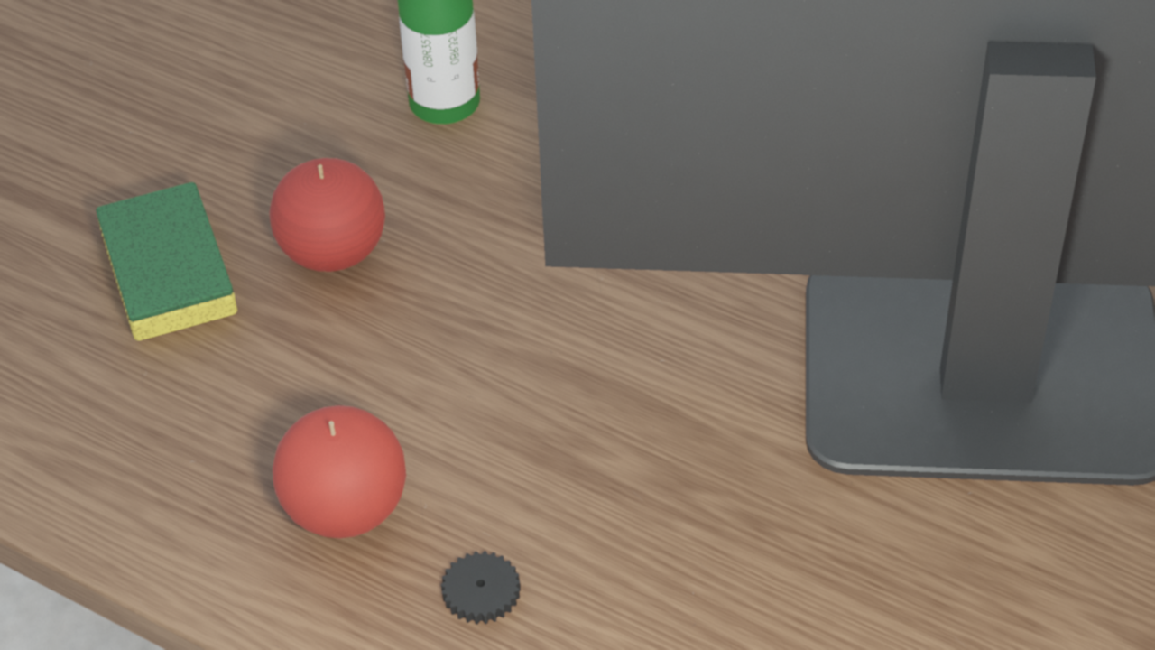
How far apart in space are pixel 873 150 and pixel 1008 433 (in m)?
0.21

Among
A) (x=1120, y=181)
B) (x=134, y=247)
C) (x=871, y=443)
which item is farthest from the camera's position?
(x=134, y=247)

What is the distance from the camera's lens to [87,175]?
1.57 metres

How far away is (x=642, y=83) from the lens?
1270 millimetres

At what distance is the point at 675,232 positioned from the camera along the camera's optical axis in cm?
135.8

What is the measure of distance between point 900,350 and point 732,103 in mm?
245

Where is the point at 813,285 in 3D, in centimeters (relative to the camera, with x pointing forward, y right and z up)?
(148.0, 15.1, 2.5)

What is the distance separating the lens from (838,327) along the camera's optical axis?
1457 mm

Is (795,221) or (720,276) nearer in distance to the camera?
(795,221)

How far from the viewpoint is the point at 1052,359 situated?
1.44 metres

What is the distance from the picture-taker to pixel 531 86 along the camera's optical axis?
1.62m

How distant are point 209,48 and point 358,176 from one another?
9.37 inches

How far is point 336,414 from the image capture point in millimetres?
1343

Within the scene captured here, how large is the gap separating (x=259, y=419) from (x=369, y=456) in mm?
131

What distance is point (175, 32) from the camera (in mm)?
1668

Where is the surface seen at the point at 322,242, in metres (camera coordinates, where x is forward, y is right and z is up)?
(1.466, -0.161, 0.052)
